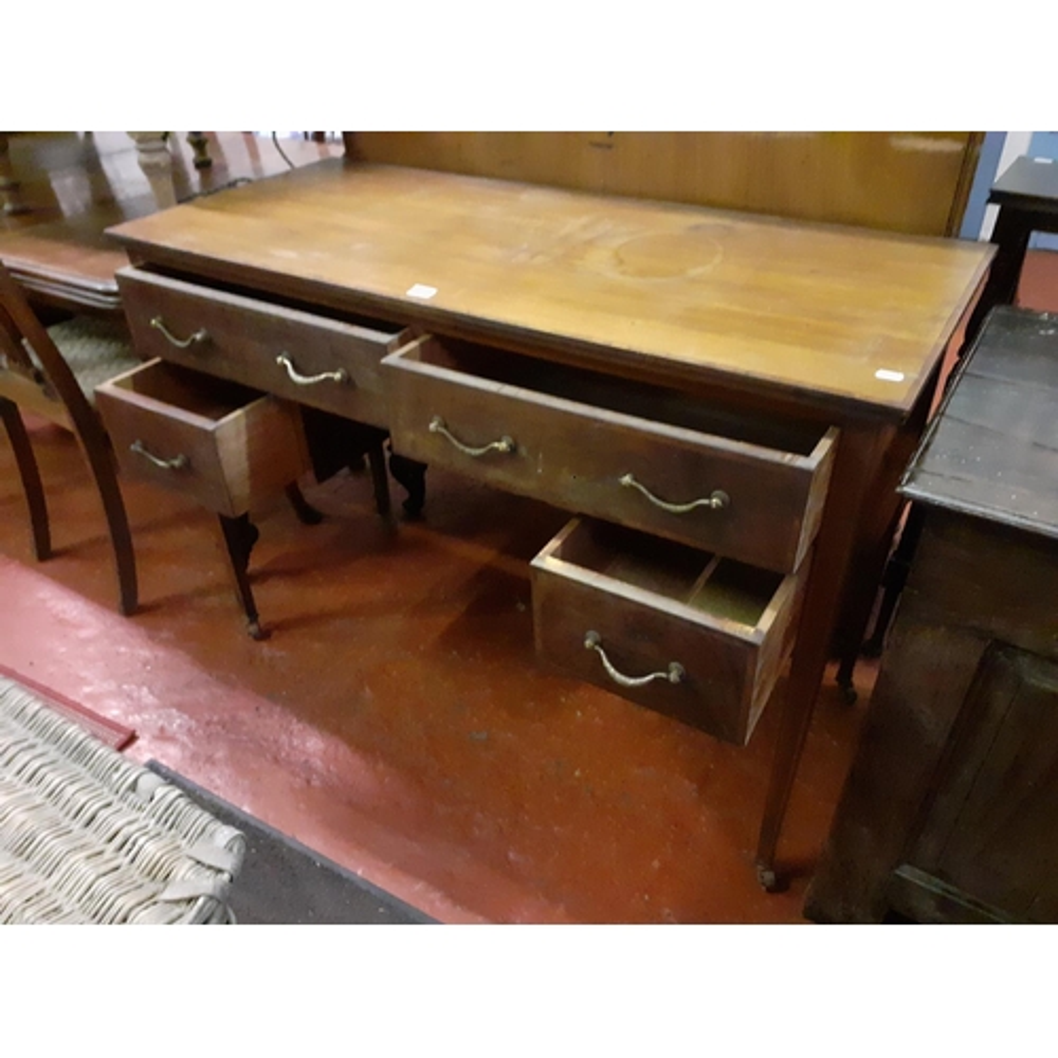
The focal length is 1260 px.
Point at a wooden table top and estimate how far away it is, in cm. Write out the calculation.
Location: (593, 274)
Opposite edges: (111, 229), (955, 324)
Size in the image = √((955 - 111)² + (324 - 229)²) = 849 px
True size ≈ 106.3 cm
Distance = focal length · true size / size in the image = 1260 · 106.3 / 849 = 157.8 cm
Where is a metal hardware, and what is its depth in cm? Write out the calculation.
Location: (678, 508)
Opposite edges: (621, 483), (726, 506)
Size in the image = √((726 - 621)² + (506 - 483)²) = 107 px
True size ≈ 11.6 cm
Distance = focal length · true size / size in the image = 1260 · 11.6 / 107 = 136.6 cm
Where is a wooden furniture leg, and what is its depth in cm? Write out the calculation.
Location: (819, 627)
Opposite edges: (760, 881), (866, 428)
Size in the image = √((866 - 760)² + (881 - 428)²) = 465 px
True size ≈ 53.3 cm
Distance = focal length · true size / size in the image = 1260 · 53.3 / 465 = 144.4 cm
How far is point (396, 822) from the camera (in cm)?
183.0
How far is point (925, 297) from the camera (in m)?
1.475
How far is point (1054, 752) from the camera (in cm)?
128.0
